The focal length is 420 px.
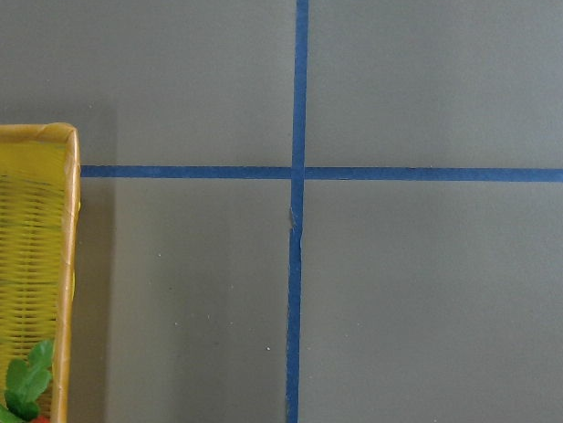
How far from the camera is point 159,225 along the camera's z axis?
1.142ft

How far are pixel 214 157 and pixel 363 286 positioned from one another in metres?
0.16

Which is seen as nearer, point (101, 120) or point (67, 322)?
point (67, 322)

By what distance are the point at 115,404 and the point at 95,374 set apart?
1.16 inches

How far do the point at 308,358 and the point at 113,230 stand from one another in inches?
7.51

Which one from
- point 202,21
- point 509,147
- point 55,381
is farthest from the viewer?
point 202,21

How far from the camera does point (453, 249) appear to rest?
12.94 inches

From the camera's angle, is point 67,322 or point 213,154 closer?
point 67,322

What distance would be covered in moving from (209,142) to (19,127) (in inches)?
5.36

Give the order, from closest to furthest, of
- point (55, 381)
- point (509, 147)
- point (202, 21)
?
point (55, 381) < point (509, 147) < point (202, 21)

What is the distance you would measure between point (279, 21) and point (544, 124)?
0.23 m

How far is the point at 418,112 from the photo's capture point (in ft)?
1.10

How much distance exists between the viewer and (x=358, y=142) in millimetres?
340

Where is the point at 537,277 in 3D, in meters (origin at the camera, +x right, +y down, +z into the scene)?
(0.195, 0.050, 0.323)

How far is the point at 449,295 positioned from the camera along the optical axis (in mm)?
327

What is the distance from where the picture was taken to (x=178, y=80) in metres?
0.35

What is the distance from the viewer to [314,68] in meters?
0.35

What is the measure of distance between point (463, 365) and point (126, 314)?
269 mm

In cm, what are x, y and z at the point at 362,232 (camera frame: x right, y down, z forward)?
(6.4, 1.7, 33.6)

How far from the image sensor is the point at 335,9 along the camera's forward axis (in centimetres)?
34.7

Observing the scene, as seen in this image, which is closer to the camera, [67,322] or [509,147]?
[67,322]

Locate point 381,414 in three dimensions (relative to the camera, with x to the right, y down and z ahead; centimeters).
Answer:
(7.7, 15.6, 32.7)

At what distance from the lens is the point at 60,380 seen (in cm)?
28.4
